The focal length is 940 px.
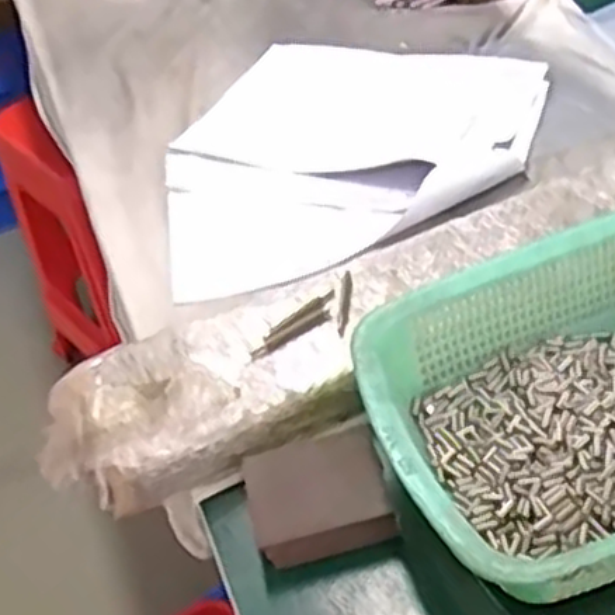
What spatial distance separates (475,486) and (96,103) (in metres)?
0.603

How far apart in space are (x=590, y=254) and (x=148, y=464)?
301 millimetres

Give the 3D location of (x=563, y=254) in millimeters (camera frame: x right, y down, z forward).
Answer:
(162, -33, 586)

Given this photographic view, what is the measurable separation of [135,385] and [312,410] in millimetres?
110

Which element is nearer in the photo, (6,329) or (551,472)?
(551,472)

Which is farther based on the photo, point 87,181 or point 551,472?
point 87,181

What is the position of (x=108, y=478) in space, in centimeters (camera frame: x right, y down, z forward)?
(-11.3, 9.9, 55.3)

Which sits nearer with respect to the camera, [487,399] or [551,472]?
[551,472]

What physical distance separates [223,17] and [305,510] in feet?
2.348

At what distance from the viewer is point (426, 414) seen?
0.578 metres

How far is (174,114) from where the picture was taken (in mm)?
921

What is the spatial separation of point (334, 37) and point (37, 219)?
789 mm

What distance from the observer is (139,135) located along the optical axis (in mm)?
903

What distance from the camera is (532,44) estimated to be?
3.067ft

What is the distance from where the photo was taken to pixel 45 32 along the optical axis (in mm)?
1109

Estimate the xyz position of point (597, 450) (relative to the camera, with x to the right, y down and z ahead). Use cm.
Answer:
(16.3, 8.0, 51.2)

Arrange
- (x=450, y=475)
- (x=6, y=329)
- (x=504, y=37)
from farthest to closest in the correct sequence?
1. (x=6, y=329)
2. (x=504, y=37)
3. (x=450, y=475)

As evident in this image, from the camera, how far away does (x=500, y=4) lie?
3.265 ft

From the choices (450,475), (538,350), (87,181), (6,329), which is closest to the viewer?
(450,475)

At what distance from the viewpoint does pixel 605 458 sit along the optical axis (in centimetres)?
50.8

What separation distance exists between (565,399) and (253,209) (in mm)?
335

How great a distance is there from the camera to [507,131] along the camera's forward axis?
32.46 inches

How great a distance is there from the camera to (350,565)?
20.70 inches
